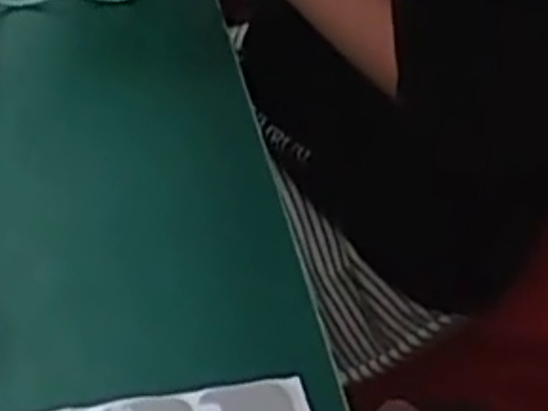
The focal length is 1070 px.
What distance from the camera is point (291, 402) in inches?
15.73

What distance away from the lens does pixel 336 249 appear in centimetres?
74.0

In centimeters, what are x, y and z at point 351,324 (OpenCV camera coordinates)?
(5.4, 8.4, 76.1)

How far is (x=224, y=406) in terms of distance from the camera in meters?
0.40

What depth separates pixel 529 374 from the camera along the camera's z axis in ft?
2.98

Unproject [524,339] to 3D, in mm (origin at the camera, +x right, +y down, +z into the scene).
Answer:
(203, 109, 886)

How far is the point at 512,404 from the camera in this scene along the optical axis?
92.5cm

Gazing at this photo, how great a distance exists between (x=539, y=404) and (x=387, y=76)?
17.09 inches

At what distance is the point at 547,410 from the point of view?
941 millimetres

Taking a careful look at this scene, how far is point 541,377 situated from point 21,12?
0.54 metres

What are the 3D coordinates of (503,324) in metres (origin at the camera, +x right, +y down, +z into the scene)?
(0.183, 0.095, 0.870)

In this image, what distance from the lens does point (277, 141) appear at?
0.76 m

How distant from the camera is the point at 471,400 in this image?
0.91 metres

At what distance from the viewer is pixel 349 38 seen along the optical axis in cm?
60.4
